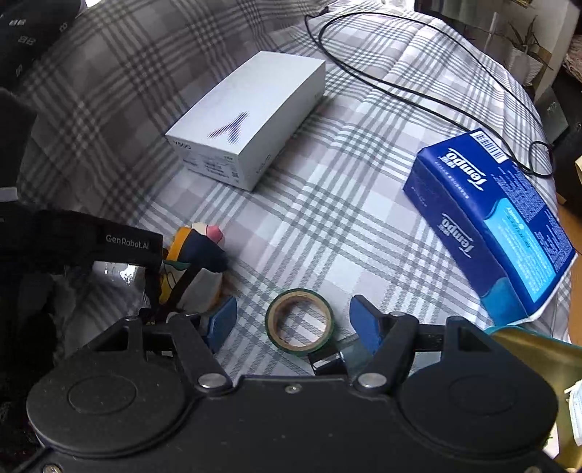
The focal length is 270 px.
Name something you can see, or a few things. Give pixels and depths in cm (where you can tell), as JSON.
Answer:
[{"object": "blue Tempo tissue pack", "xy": [498, 218], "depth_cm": 15.9}, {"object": "gold tin", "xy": [538, 349]}, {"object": "black cable", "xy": [416, 92]}, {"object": "dark tube", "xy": [327, 358], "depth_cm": 16.1}, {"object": "green tape roll", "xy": [299, 322], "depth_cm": 19.8}]

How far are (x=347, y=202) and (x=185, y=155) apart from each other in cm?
16.5

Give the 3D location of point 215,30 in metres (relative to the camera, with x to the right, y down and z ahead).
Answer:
(-0.097, -0.262, 0.259)

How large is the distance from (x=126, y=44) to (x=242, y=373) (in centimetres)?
32.7

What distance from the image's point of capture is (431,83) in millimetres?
323

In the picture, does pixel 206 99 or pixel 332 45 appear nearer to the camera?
pixel 206 99

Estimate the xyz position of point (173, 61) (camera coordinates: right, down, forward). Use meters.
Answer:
(-0.133, -0.196, 0.235)

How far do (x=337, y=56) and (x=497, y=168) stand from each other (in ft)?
1.044

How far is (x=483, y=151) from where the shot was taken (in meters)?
0.186

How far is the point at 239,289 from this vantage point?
0.213 meters

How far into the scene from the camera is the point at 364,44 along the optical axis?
365 millimetres

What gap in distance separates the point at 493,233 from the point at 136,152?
328mm

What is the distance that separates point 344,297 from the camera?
204mm

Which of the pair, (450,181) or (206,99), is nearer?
(450,181)

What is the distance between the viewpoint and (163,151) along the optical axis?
0.861ft

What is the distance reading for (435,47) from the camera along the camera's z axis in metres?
0.337

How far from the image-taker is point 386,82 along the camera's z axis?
321mm

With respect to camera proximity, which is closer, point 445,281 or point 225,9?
point 445,281
